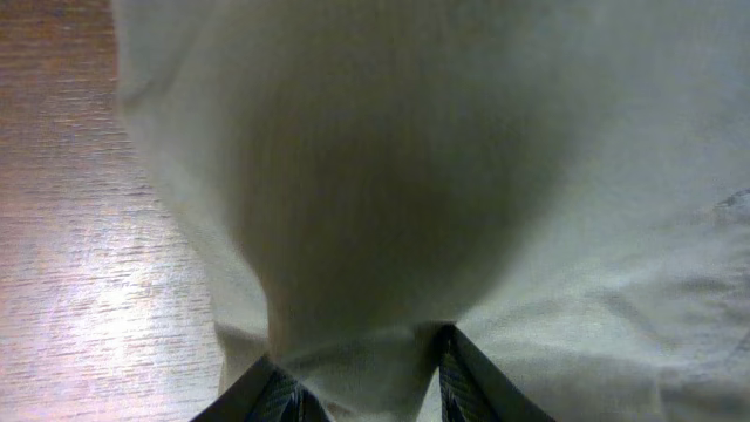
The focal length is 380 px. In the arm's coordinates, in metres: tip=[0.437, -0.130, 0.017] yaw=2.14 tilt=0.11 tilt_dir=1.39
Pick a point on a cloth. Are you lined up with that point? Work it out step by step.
Cloth: pixel (434, 163)
Spot straight below the gripper: (369, 297)
Offset right in the image ≈ 0.017 m
Offset up in the image ≈ 0.039 m
Image right, in the arm's axes = (cos(yaw), sin(yaw)) = (cos(2.14), sin(2.14)) = (-0.539, 0.842)
Image up, in the arm's axes = (-sin(yaw), cos(yaw)) = (-0.842, -0.539)
Move = offset right × image right + offset up × image up = 0.017 × (-0.539, 0.842) + 0.039 × (-0.842, -0.539) = (-0.042, -0.007) m
Goal = tip + move = (0.437, -0.130) + (-0.042, -0.007) = (0.395, -0.137) m
Length of the move = √((-0.042)² + (-0.007)²) = 0.043 m
Lined up (within 0.02 m)? 0.043 ≥ 0.02, so no
